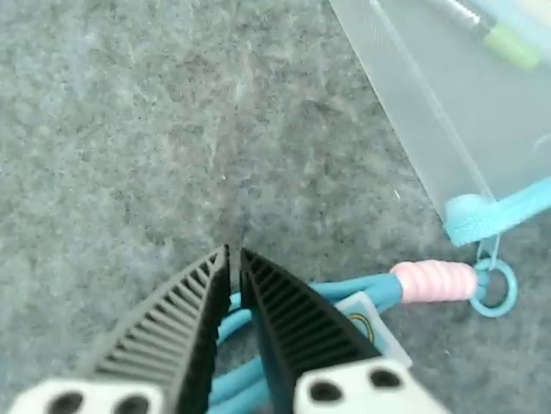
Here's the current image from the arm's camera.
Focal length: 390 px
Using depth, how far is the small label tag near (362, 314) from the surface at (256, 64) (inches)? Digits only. 4.5
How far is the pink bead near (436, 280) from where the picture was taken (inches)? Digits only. 5.6
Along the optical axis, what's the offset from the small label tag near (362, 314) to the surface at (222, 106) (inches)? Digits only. 1.6
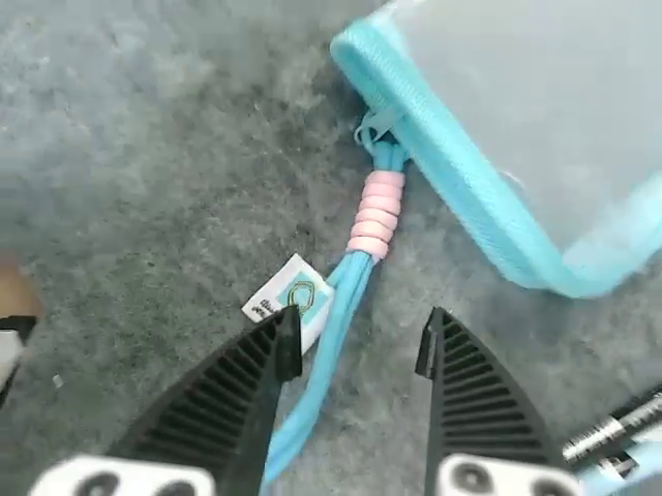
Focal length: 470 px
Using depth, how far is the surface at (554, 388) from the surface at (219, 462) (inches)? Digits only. 5.8
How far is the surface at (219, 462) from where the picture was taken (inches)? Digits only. 3.2
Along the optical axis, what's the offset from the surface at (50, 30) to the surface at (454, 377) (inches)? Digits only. -2.5
